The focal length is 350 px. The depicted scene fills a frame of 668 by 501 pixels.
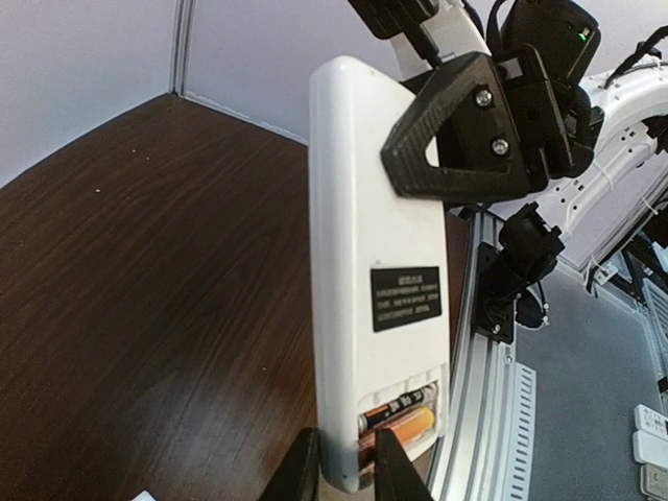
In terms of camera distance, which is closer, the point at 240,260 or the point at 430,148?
the point at 430,148

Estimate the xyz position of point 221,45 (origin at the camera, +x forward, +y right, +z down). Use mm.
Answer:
(620, -257, -458)

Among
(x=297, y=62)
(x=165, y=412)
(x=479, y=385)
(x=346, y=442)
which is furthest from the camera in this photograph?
(x=297, y=62)

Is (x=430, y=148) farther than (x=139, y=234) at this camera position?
No

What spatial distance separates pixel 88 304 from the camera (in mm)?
313

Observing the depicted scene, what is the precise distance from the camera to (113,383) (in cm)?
27.2

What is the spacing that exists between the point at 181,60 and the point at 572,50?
0.782 meters

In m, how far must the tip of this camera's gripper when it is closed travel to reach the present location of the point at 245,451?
0.234

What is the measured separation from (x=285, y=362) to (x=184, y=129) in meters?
0.478

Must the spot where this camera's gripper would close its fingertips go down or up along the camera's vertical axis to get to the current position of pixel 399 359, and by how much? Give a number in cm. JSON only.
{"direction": "up", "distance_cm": 2.5}

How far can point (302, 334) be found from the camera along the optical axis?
14.76 inches

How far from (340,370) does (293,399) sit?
26.6 cm

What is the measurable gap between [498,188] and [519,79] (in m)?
0.059

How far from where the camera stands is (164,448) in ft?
0.828

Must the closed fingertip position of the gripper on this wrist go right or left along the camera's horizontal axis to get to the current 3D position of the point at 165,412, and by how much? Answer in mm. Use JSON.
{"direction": "left", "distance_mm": 164}

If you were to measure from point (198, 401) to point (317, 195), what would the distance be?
11.10 inches

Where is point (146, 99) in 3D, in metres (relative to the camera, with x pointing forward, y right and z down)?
(0.631, -0.429, -0.352)

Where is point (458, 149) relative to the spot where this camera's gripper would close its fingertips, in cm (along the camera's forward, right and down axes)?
(4.5, 4.8, -10.0)

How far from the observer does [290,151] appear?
0.616m

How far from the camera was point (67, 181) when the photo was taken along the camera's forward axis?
16.26 inches

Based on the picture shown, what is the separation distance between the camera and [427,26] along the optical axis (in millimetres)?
139

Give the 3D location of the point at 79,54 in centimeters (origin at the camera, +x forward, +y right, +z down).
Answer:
(41.0, -44.8, -35.1)

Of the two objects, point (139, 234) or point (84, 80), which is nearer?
point (139, 234)

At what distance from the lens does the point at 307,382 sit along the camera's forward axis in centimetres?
34.0

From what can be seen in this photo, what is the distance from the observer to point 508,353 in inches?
17.21

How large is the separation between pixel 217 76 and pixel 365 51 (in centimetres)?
34.4

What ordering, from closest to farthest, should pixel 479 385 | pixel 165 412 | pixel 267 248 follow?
pixel 165 412 → pixel 479 385 → pixel 267 248
